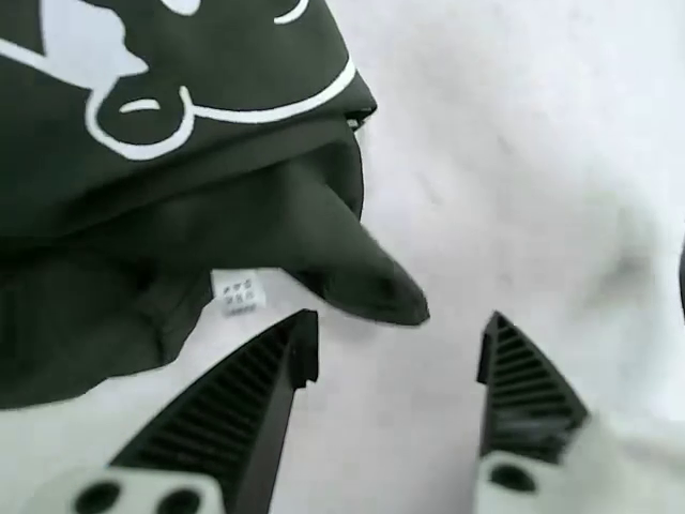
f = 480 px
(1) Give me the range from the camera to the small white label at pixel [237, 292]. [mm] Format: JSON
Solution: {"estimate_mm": 197}
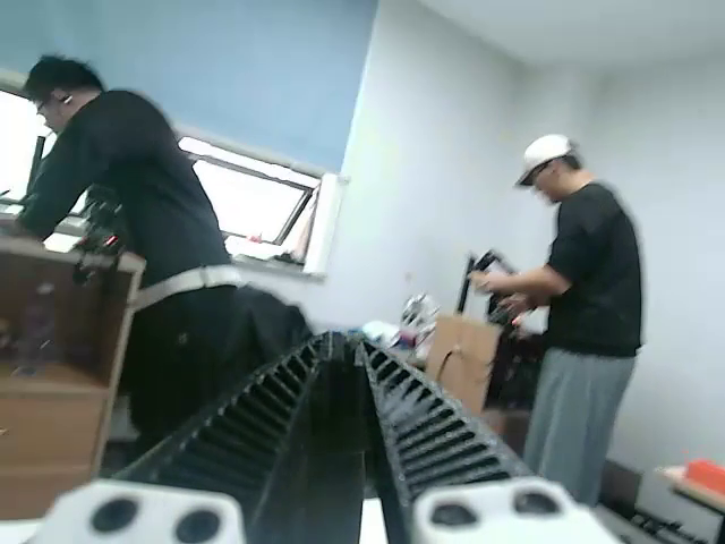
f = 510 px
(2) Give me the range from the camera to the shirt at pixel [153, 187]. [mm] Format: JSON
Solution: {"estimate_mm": 1379}
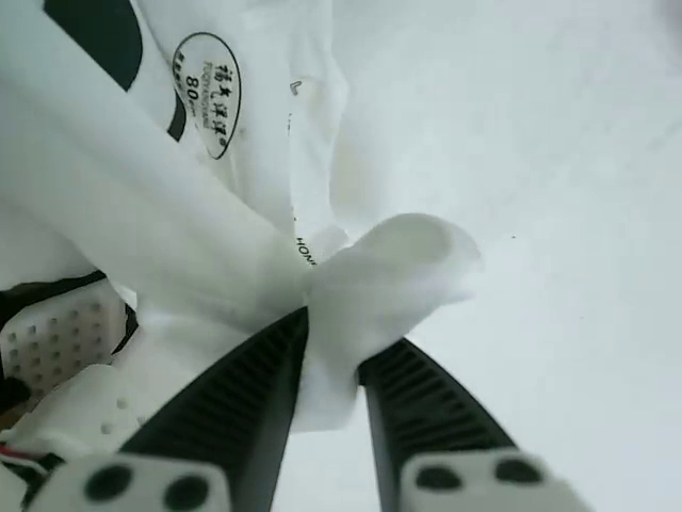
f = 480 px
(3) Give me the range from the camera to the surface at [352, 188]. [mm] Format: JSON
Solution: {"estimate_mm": 202}
